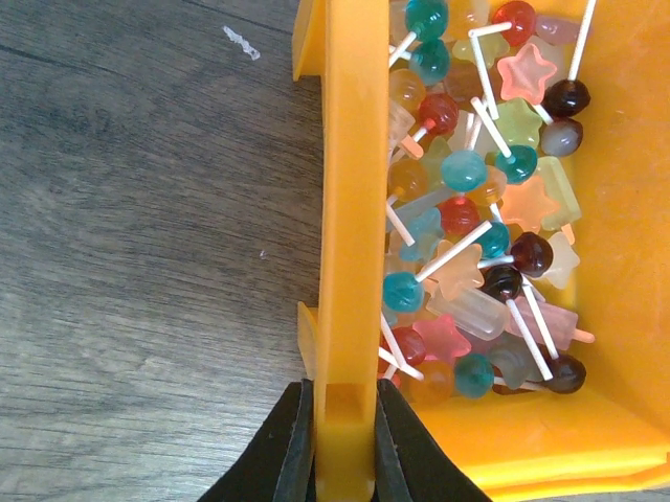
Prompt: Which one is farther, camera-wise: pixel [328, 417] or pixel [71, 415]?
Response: Pixel [71, 415]

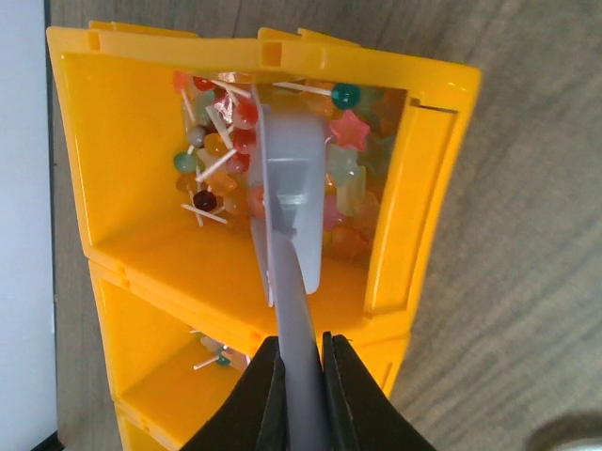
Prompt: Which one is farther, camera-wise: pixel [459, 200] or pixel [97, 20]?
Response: Pixel [97, 20]

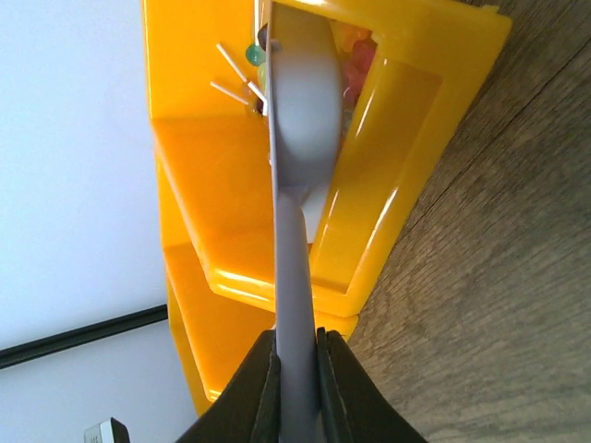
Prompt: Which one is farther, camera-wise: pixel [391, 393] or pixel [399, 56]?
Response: Pixel [391, 393]

